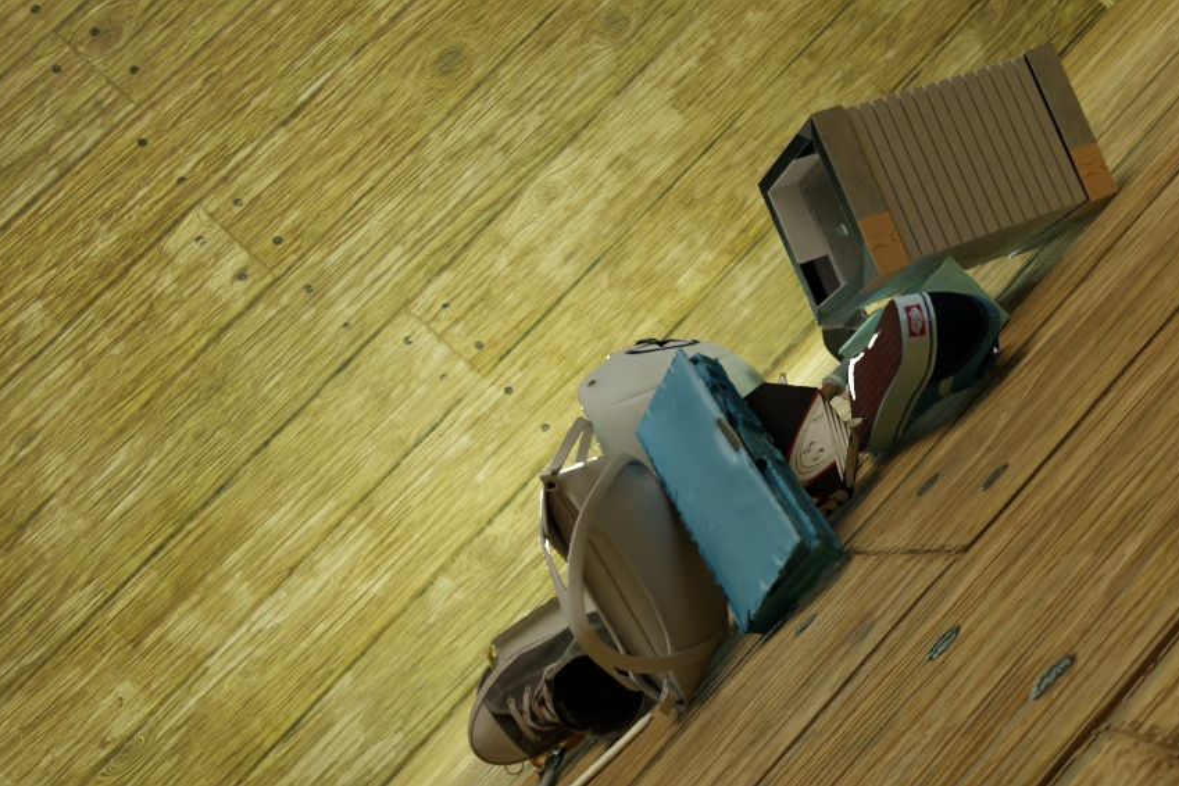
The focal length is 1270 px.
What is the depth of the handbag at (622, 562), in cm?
91.1
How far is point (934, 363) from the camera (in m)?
0.954
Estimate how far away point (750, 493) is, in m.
0.899
